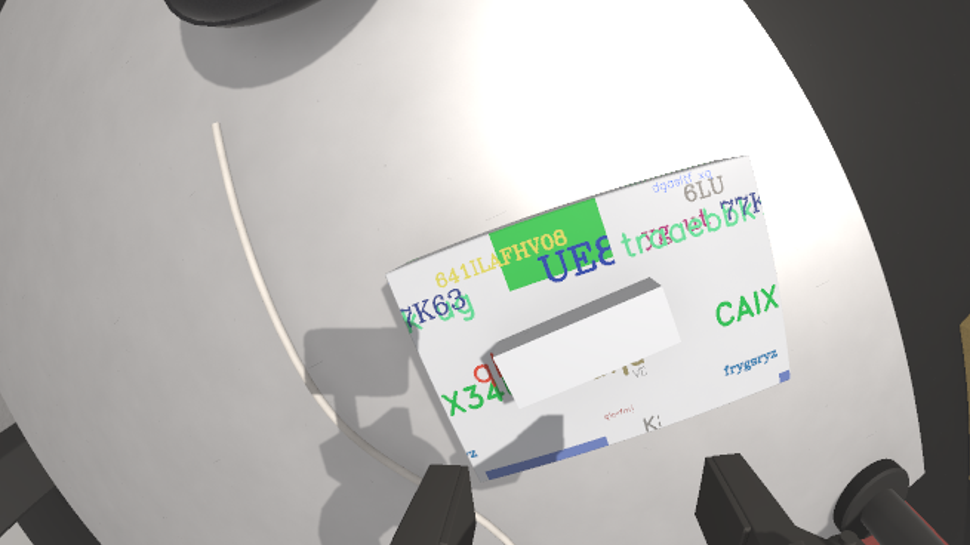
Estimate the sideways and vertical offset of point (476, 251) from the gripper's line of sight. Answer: Go 4.8 cm to the left and 5.7 cm up.
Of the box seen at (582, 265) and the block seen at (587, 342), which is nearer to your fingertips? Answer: The answer is the block.
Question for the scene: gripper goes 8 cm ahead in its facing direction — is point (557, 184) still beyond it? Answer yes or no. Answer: Yes.
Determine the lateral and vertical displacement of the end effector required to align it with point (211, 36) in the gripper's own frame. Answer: 26.1 cm to the left and 23.2 cm up should do it.
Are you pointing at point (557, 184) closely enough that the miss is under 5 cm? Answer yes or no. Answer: No.
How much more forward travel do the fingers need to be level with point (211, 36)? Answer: Around 15.8 cm forward.
